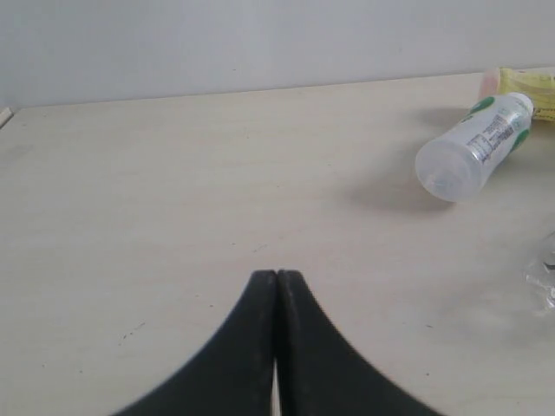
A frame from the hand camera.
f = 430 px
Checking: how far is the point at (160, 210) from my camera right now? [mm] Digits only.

433

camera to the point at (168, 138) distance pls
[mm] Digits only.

555

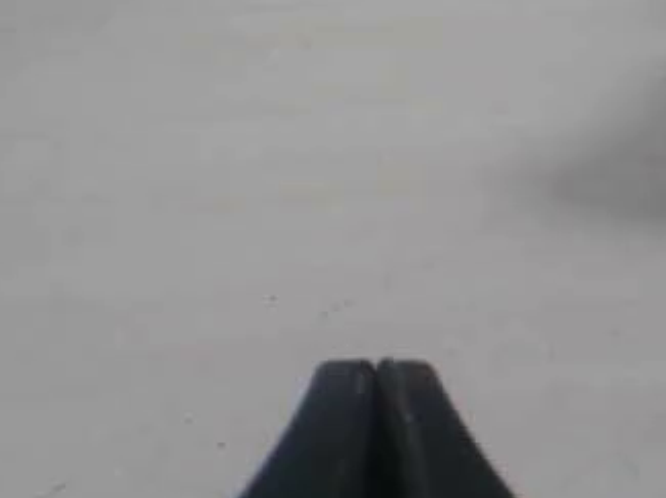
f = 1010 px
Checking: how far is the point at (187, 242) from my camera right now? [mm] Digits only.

420

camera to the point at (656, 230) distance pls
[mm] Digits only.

397

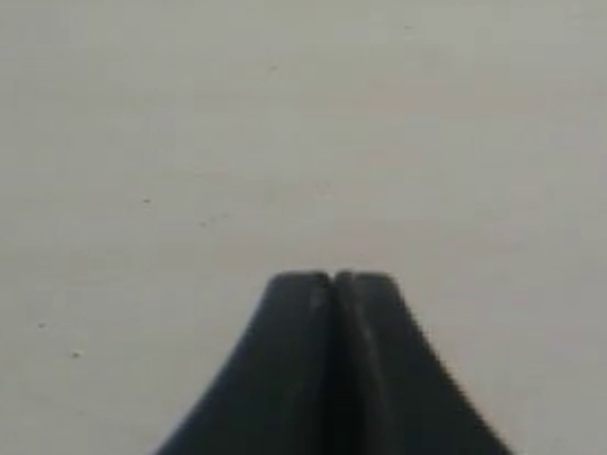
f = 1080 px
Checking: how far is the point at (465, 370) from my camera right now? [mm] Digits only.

340

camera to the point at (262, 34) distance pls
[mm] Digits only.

464

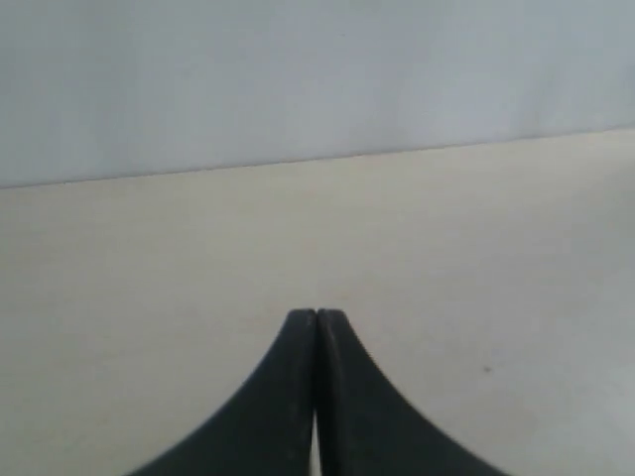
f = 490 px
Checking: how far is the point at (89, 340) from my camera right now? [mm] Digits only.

398

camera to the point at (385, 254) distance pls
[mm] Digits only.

520

